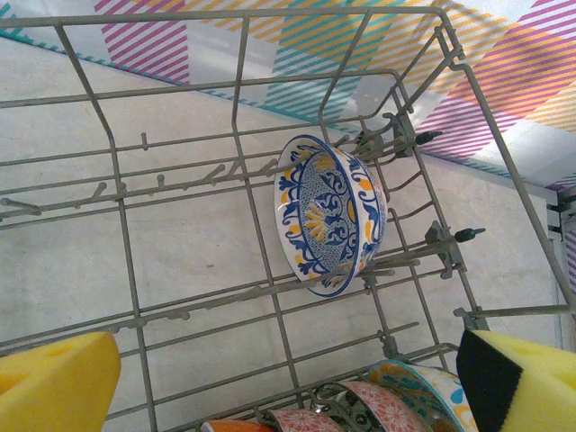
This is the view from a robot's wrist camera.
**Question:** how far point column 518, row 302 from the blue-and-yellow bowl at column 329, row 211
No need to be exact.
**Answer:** Approximately 248 mm

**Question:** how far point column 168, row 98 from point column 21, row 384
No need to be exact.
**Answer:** Approximately 359 mm

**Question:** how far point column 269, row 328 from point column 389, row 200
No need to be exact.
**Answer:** Approximately 179 mm

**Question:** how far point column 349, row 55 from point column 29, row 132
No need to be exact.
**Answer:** Approximately 306 mm

